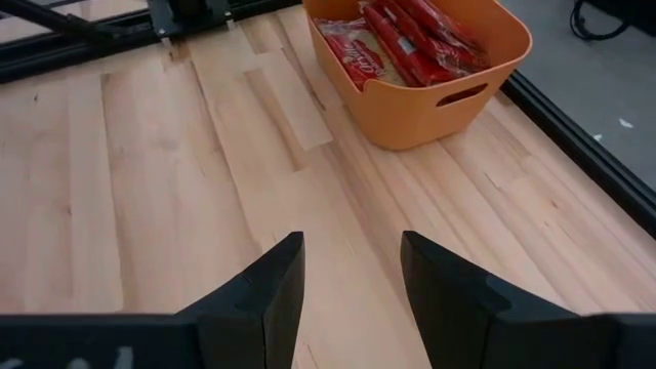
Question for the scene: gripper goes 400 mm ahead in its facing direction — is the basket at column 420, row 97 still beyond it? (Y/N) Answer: N
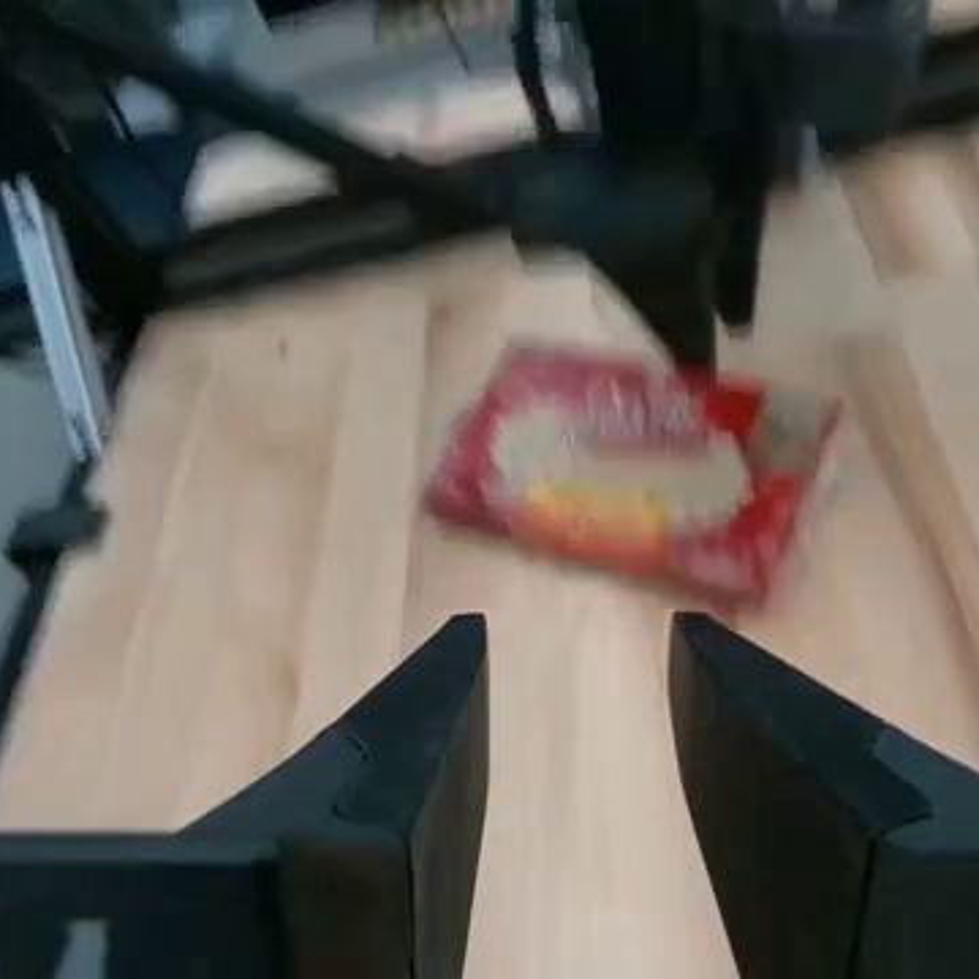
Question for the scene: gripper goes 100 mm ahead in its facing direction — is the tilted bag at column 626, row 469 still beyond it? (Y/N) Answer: Y
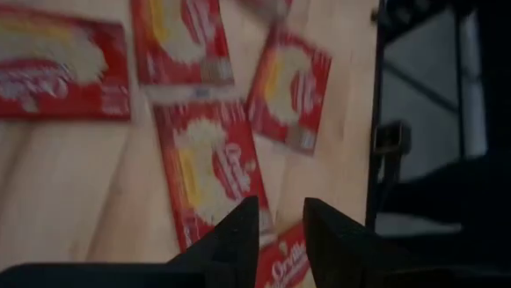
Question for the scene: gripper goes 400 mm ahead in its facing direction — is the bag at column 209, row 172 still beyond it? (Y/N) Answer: N
